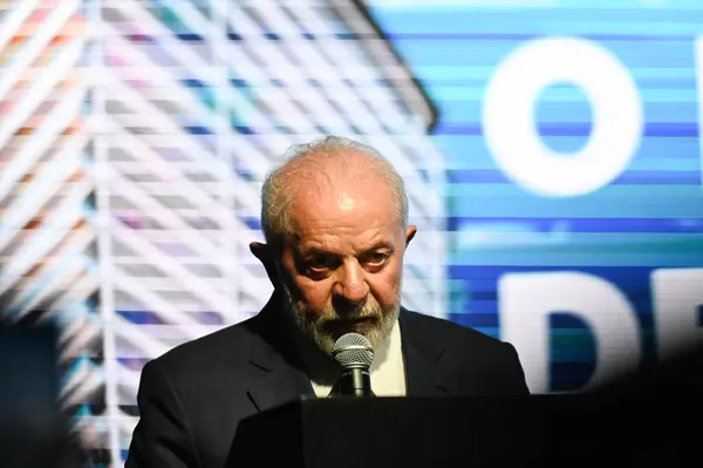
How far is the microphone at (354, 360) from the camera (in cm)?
470.3
